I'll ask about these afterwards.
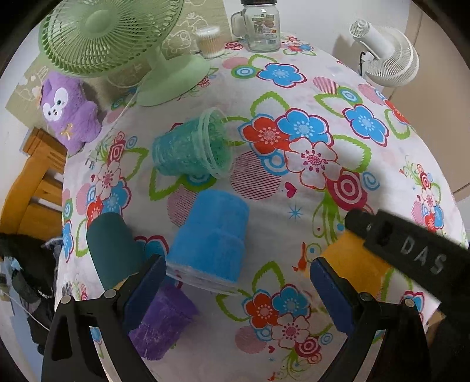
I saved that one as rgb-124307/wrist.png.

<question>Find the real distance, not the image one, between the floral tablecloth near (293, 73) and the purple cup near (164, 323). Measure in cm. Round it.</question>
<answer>41cm</answer>
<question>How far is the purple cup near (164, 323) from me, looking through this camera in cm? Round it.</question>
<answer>13cm</answer>
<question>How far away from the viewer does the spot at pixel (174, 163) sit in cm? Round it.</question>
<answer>18cm</answer>
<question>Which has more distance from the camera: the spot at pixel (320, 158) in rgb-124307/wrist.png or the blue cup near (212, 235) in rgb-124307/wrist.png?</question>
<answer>The spot at pixel (320, 158) in rgb-124307/wrist.png</answer>
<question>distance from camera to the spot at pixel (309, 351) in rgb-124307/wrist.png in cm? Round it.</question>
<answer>14cm</answer>
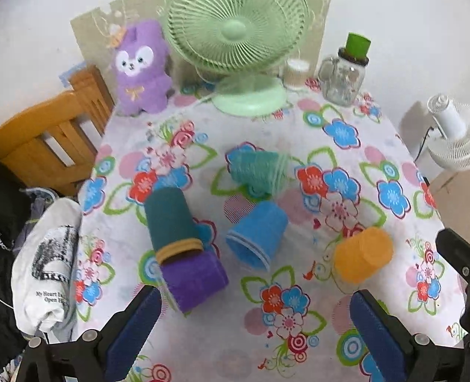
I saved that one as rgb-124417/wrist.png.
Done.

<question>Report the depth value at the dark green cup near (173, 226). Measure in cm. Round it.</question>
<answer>29cm</answer>
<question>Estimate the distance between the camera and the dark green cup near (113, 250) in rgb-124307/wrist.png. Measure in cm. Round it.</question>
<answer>16cm</answer>
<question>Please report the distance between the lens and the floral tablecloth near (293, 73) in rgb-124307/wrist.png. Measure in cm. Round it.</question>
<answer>26cm</answer>
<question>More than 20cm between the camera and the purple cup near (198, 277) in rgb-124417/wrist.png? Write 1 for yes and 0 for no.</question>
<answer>1</answer>
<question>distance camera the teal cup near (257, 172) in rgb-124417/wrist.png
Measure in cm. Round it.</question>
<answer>33cm</answer>
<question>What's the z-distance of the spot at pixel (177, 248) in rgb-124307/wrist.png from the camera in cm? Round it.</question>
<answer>13cm</answer>
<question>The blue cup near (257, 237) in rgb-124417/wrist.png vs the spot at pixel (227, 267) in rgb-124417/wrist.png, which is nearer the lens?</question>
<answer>The blue cup near (257, 237) in rgb-124417/wrist.png</answer>
